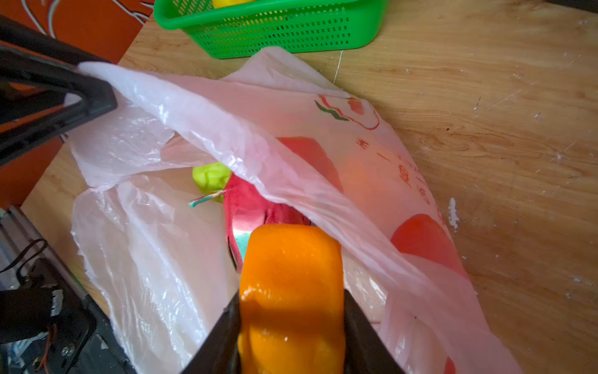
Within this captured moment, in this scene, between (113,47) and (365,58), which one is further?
(113,47)

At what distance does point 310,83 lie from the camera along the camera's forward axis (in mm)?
212

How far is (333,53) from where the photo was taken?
1.043 ft

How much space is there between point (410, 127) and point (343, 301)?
0.229 meters

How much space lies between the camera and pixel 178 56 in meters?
0.445

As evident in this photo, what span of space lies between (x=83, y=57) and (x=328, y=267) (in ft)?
0.610

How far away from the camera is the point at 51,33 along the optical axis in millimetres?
446

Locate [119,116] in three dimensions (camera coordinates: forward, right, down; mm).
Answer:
(139, -114, -40)

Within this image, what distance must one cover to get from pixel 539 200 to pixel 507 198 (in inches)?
0.89

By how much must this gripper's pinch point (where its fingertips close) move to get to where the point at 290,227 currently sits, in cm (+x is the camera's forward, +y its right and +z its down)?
(0.0, 0.0, -3.1)

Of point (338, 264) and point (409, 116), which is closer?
point (338, 264)

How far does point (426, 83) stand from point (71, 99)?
1.084 ft

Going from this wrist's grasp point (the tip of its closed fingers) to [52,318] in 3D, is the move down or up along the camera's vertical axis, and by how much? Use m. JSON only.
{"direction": "down", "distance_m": 0.139}

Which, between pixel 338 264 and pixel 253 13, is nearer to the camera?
pixel 338 264

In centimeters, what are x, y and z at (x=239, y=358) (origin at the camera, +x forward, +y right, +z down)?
(7.8, -1.9, 6.2)

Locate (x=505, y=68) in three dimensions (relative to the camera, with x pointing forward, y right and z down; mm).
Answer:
(235, 239, -118)

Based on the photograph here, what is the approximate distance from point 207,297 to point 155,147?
0.119 m

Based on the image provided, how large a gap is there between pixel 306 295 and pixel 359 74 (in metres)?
0.292

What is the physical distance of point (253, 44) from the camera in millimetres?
330

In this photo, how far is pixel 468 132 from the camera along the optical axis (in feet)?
0.743

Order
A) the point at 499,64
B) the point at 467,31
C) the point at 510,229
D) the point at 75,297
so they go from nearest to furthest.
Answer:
the point at 510,229 < the point at 499,64 < the point at 467,31 < the point at 75,297

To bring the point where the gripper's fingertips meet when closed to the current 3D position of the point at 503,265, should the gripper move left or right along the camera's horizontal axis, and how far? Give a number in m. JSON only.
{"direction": "right", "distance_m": 0.188}

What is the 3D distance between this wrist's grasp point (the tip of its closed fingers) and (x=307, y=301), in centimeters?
1.8

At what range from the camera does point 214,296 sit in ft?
0.573

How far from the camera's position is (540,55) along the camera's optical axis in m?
0.228

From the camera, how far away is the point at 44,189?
442 millimetres

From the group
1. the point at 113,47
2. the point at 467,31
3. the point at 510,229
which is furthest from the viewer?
the point at 113,47
